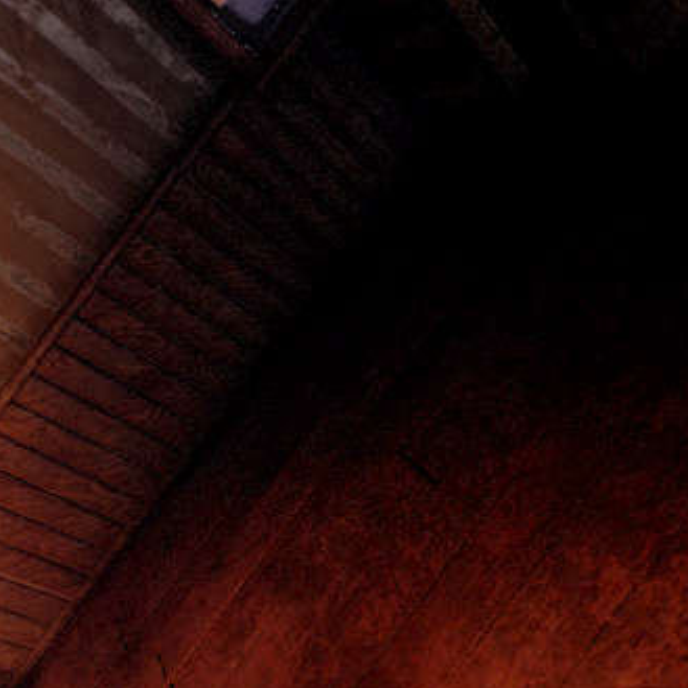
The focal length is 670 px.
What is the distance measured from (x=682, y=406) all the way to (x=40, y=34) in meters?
2.70

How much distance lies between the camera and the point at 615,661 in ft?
4.11

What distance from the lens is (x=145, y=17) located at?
2.96 meters

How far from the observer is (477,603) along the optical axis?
159cm

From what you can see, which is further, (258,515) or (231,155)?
(231,155)

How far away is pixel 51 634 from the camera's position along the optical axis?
11.1 ft

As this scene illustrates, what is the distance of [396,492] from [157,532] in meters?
1.60

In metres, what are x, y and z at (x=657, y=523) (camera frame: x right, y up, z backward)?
(0.69, -0.40, -1.36)

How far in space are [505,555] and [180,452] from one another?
216 centimetres

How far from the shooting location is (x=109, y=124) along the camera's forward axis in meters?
3.00

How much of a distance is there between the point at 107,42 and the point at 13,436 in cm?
170

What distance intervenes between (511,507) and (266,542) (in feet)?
3.54

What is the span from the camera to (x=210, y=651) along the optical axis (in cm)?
233

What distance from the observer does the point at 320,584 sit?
6.86 ft

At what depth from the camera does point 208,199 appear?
10.4ft

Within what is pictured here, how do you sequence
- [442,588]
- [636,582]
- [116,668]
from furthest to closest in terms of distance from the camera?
1. [116,668]
2. [442,588]
3. [636,582]

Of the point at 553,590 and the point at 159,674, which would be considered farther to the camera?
the point at 159,674

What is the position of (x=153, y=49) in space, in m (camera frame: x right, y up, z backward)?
(-0.75, 1.18, -2.99)

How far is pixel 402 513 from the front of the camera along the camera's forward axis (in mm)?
1999

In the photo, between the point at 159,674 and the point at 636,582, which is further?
the point at 159,674

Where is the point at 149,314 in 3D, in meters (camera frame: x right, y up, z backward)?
(-0.86, 0.11, -3.19)

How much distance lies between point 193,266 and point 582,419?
6.80 feet

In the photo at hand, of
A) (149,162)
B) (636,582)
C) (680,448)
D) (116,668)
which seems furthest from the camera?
(149,162)
